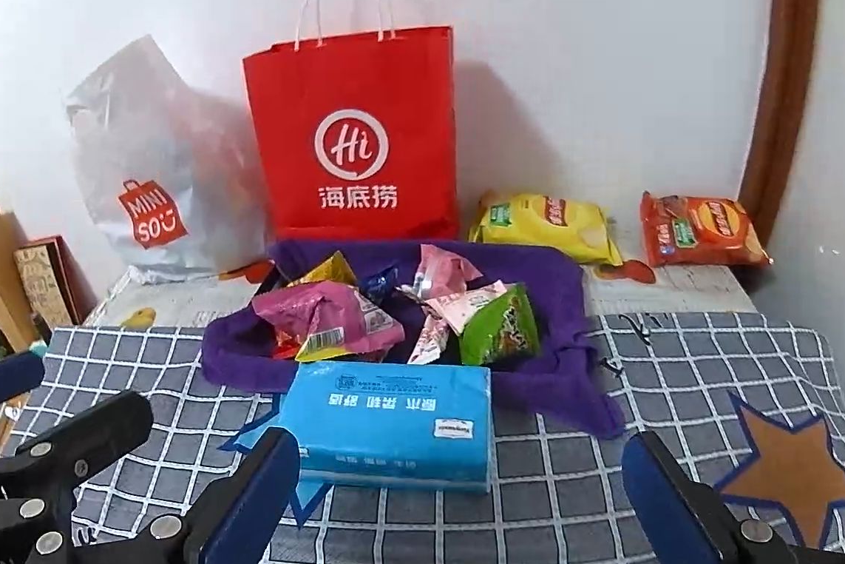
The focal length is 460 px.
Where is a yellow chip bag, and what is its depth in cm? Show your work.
Pixel: (524, 220)
Opposite edges: (480, 212), (610, 238)
Size in the image = √((610 - 480)² + (238 - 212)²) = 133 px
Physical size ≈ 16.9 cm
Depth = focal length × physical size / size in the image = 460 × 16.9 / 133 = 58.5 cm
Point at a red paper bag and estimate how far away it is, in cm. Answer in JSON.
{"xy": [355, 133], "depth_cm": 46.3}
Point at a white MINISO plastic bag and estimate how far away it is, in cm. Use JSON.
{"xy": [166, 176], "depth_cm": 43.3}
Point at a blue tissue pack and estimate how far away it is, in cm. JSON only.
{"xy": [409, 427], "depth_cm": 30.5}
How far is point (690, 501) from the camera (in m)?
0.078
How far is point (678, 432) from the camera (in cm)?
35.8
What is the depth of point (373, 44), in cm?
39.6
